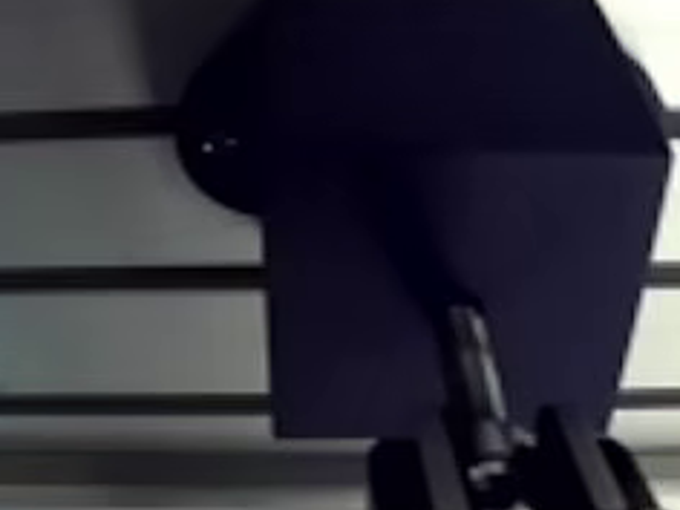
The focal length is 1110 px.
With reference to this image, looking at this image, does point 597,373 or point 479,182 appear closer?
point 479,182

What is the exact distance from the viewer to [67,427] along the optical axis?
336mm

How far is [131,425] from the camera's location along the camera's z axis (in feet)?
1.102

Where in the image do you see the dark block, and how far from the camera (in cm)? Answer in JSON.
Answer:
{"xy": [425, 136], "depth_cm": 19.6}

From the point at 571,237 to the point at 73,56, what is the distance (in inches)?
4.91

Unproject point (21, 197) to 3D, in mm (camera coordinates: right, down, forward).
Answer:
(-83, -16, 280)

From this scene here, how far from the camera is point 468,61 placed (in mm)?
217

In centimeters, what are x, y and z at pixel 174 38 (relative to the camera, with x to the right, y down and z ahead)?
(-3.8, -5.1, 25.2)

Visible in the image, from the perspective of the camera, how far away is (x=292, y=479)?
0.344m

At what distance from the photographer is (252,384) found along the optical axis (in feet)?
1.064

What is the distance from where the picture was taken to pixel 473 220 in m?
0.201

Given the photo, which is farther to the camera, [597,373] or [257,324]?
[257,324]

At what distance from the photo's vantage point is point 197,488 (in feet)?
1.119

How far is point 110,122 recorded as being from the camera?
0.892 ft

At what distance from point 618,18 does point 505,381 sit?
0.299 ft

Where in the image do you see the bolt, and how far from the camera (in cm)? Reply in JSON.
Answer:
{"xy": [473, 361], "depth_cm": 19.4}

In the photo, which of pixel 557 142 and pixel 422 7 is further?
pixel 422 7

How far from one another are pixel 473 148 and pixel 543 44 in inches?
1.67

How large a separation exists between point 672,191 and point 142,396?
0.168 metres
